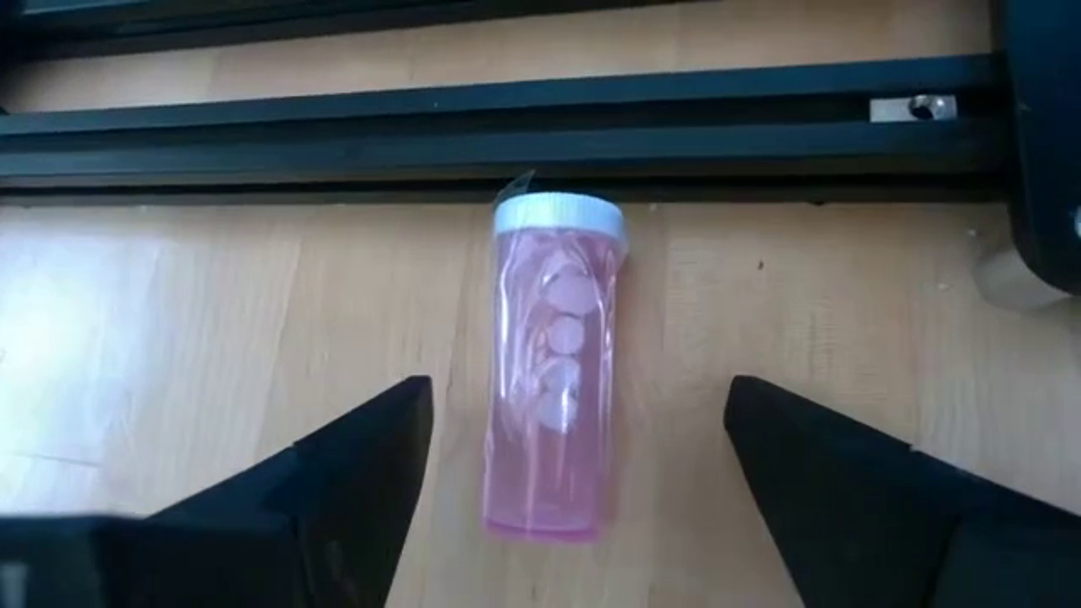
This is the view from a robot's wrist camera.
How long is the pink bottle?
6.6 cm.
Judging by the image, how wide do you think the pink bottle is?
2.4 cm.
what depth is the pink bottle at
10.6 cm.
